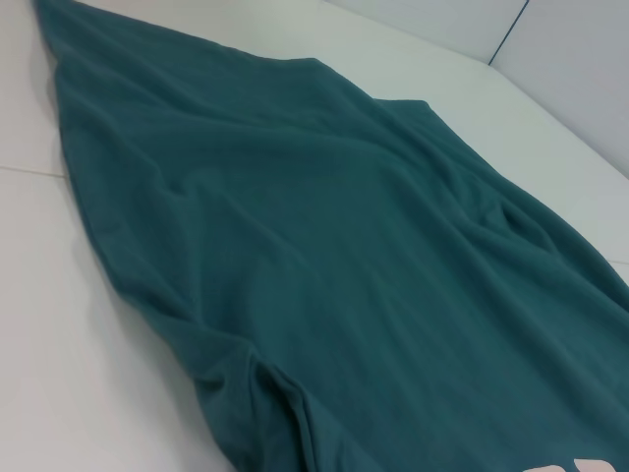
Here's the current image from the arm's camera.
| camera range to the shirt at 324,247 | 0.362 meters |
| distance camera to the spot at 474,60 | 1.078 meters |
| distance camera to the spot at 626,265 | 0.585 meters |
| Euclidean the shirt at 324,247–the spot at 626,265 | 0.373 meters |
| 3D dist the spot at 484,195 to the spot at 296,178 | 0.199 meters |
| camera-to-spot at 296,178 distance | 0.414 meters |
| viewer distance to the spot at 298,415 | 0.210 meters |
